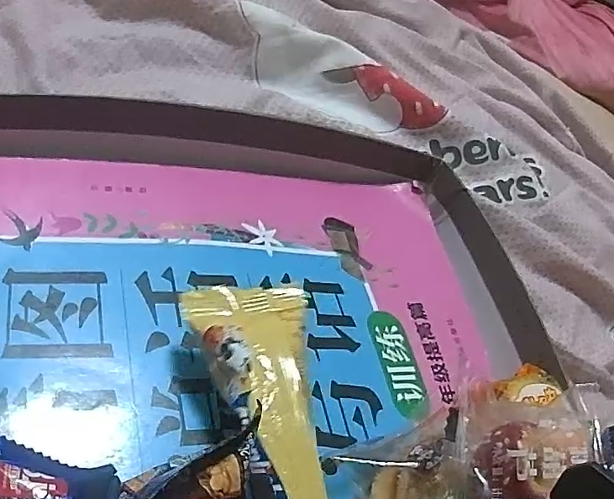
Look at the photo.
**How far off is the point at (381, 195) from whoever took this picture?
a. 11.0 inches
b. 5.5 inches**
a

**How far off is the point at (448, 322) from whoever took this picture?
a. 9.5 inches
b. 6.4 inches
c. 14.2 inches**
a

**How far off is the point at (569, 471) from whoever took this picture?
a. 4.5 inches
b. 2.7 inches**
a

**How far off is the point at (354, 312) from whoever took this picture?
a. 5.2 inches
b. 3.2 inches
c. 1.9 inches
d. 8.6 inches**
d

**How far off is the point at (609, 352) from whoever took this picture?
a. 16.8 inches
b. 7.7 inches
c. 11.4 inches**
c

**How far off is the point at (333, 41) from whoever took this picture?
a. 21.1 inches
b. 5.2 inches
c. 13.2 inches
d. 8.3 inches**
c

